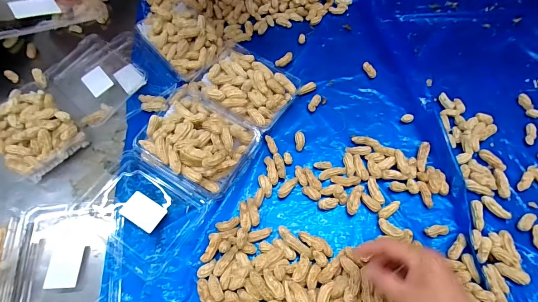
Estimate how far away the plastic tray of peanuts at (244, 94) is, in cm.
55.5
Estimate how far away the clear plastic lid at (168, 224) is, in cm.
45.5
